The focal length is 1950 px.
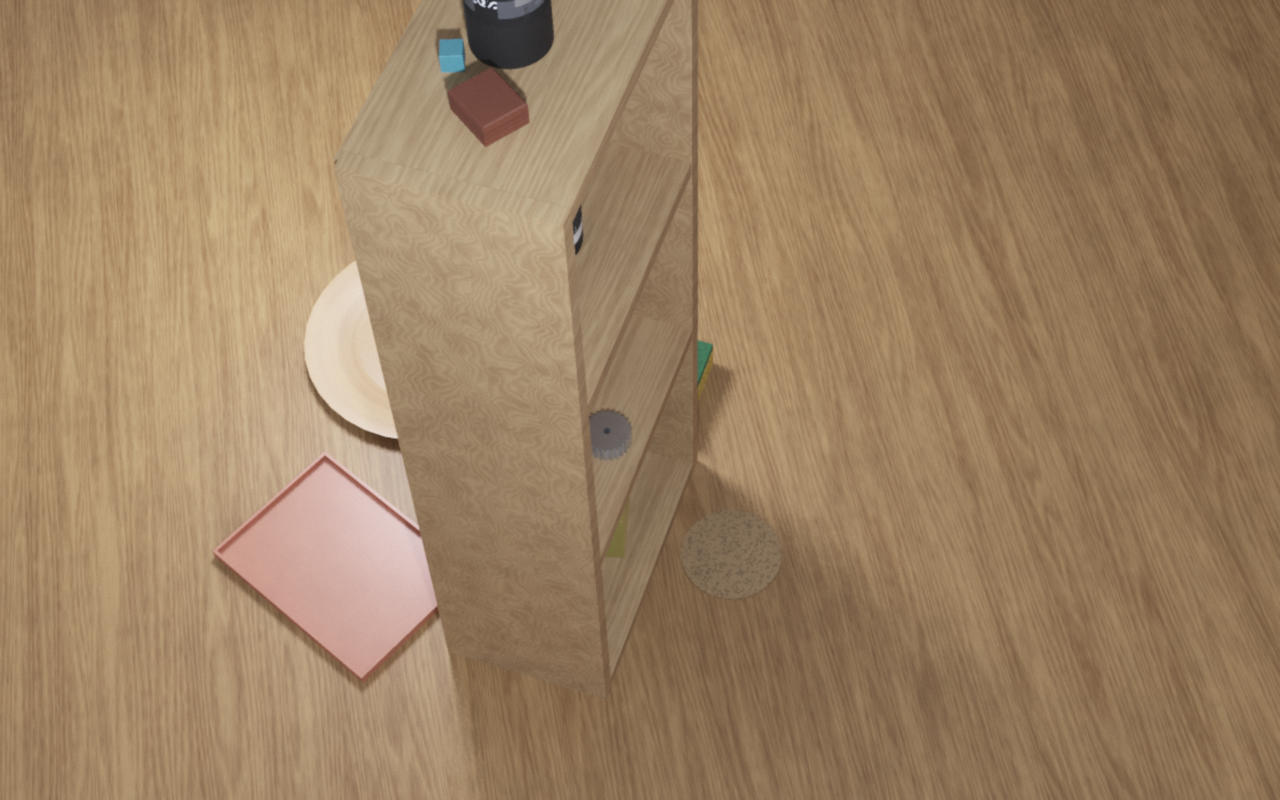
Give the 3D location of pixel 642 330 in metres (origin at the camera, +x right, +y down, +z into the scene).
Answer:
(0.002, -0.064, 1.786)

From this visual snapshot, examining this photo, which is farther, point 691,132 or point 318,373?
point 318,373

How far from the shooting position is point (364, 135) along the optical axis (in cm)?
130.6

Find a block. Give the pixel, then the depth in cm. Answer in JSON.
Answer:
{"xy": [488, 106], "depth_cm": 129.1}

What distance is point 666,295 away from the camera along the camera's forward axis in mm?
1755

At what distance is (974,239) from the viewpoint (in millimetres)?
2151

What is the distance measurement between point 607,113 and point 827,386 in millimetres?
787

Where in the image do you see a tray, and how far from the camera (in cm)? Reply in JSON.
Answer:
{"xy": [337, 565], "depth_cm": 193.8}

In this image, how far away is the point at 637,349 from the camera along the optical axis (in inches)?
69.87

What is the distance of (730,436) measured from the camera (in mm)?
2015

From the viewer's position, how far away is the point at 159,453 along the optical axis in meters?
2.020

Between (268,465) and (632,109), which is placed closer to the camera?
(632,109)

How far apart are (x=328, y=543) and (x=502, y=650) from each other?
0.766 ft

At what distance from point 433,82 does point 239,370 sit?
32.26 inches

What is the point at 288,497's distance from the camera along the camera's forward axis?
6.507 feet

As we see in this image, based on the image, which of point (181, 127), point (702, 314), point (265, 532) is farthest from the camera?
point (181, 127)

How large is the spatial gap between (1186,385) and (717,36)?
70.2 cm

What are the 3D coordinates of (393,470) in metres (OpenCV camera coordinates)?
(-0.254, 0.073, 2.002)

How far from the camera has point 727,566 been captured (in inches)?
75.81
